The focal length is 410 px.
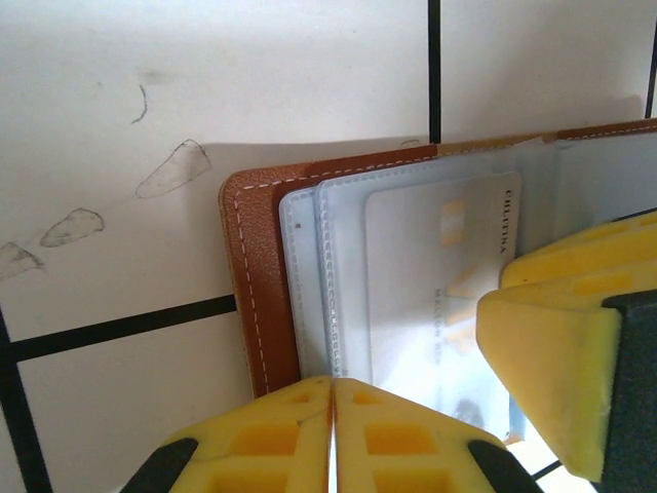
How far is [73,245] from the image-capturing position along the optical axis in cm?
7.4

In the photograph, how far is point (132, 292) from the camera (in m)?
0.08

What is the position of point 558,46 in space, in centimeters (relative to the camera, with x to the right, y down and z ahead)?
(7.0, -6.1, 12.0)

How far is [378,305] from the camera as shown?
95 mm

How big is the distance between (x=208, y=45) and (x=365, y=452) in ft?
0.25

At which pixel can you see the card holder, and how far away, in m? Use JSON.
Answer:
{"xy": [246, 277], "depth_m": 0.082}

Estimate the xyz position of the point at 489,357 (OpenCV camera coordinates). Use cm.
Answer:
(3.9, 2.6, 9.7)

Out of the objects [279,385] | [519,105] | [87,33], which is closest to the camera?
[87,33]

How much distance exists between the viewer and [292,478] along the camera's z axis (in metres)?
0.06

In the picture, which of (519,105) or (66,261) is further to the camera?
(519,105)

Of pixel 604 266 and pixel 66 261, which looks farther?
pixel 604 266

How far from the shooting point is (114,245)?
7.7cm

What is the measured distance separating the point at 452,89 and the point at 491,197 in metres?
0.03

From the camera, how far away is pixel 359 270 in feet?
0.30

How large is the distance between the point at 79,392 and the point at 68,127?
0.05 metres

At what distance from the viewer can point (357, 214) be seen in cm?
8.8

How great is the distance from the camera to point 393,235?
94mm

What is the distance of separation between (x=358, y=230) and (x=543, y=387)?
48 mm
